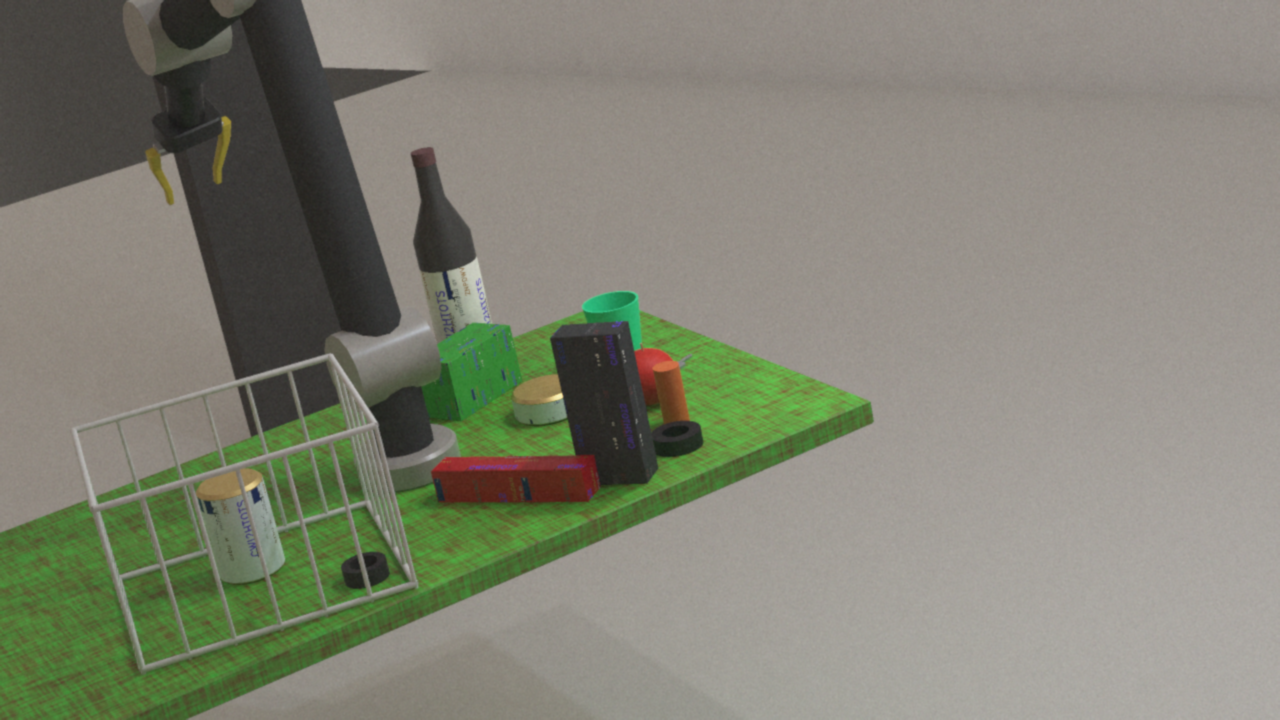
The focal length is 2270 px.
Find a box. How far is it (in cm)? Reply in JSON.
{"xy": [472, 371], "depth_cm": 282.9}
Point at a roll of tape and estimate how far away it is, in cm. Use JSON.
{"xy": [677, 438], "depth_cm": 259.0}
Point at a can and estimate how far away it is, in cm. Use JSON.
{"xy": [236, 527], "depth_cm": 246.0}
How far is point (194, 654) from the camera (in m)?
2.339
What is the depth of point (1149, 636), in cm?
325.9
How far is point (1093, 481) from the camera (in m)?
3.759
